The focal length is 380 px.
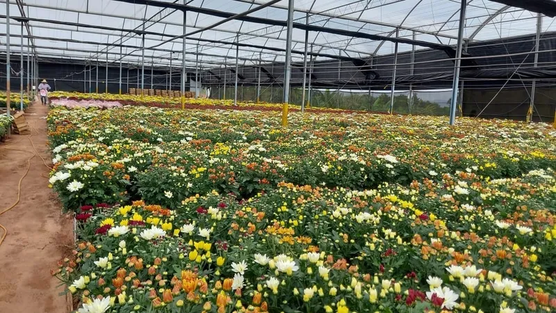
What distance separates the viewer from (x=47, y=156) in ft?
26.0

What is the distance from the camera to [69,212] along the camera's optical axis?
4.40 m

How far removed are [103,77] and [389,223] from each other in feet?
179

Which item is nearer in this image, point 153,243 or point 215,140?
point 153,243

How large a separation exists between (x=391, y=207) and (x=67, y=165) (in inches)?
125

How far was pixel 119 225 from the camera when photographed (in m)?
2.73

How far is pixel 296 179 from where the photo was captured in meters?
4.76

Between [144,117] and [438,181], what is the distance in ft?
28.2

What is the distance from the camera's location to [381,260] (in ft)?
7.87

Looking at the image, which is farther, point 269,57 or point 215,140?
point 269,57

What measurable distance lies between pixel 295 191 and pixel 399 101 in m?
29.1

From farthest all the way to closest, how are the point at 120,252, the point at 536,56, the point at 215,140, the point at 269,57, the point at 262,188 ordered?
the point at 269,57, the point at 536,56, the point at 215,140, the point at 262,188, the point at 120,252

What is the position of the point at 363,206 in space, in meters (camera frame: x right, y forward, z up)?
(0.71, 3.16, -0.42)

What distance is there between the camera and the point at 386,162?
5.40 metres

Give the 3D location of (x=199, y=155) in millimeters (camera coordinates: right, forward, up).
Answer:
(-1089, 5293, 15)

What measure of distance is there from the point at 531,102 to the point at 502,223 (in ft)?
73.9

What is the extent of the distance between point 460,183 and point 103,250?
349 cm

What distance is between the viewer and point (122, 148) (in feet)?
18.1

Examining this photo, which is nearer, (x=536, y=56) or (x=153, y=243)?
(x=153, y=243)

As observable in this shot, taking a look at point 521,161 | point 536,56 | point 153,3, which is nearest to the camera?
point 521,161

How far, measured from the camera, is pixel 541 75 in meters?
17.8

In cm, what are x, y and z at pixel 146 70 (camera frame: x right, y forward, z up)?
(-1810, 5247, 1186)

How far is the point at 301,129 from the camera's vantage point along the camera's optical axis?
9.38m
